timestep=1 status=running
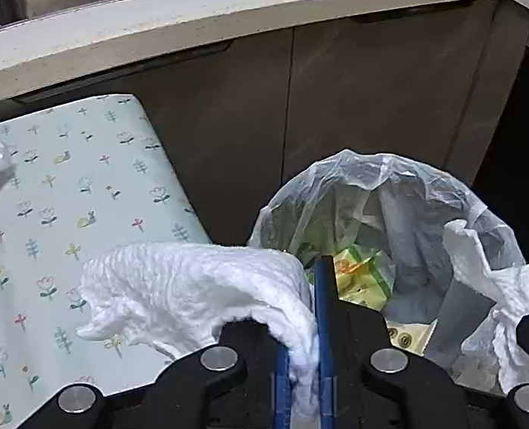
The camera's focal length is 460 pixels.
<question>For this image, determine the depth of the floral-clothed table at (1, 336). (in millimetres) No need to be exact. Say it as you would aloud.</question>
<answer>Three hundred nineteen millimetres.</answer>
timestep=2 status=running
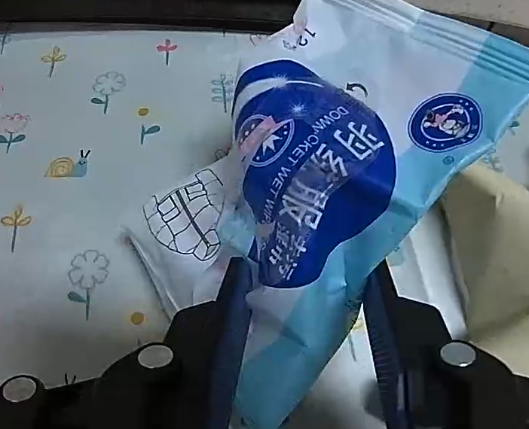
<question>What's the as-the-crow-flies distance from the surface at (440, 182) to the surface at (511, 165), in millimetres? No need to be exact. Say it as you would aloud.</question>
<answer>One hundred thirty-six millimetres.</answer>
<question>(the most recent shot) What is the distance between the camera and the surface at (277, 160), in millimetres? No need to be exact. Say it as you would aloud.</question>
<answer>One hundred thirteen millimetres.</answer>
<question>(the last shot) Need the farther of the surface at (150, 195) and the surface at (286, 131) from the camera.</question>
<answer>The surface at (150, 195).</answer>
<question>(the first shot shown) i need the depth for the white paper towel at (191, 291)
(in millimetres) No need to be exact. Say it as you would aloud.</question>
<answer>One hundred twenty-one millimetres.</answer>
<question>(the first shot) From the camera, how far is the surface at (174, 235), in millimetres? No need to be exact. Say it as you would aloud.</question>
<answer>Three hundred ninety-four millimetres.</answer>
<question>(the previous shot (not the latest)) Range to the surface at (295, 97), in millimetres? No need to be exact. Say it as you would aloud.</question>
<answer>Seven hundred thirty-four millimetres.</answer>
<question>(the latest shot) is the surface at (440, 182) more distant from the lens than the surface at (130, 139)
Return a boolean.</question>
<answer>False</answer>
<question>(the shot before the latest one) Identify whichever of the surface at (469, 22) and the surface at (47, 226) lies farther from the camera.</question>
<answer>The surface at (469, 22).</answer>
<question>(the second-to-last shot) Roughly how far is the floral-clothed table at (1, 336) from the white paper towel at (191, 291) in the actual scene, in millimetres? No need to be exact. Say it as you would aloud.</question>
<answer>Two hundred eighty-six millimetres.</answer>
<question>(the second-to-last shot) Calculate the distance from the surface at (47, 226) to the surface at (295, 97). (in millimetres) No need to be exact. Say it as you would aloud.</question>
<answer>Four hundred sixty-eight millimetres.</answer>
